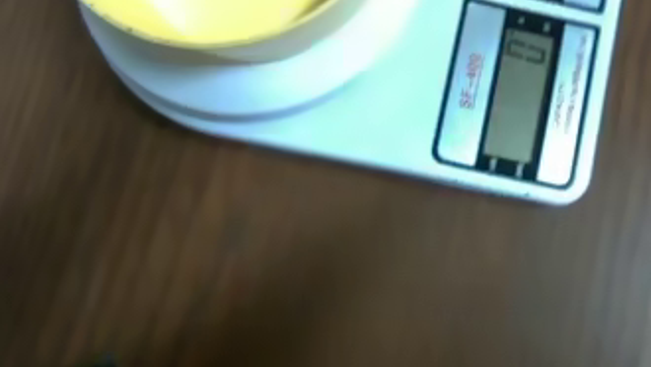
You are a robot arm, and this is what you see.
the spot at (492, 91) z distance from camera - 24.3 centimeters.
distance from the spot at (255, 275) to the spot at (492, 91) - 12.2 centimeters.
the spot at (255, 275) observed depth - 27.4 centimeters.
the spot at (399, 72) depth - 25.0 centimeters.
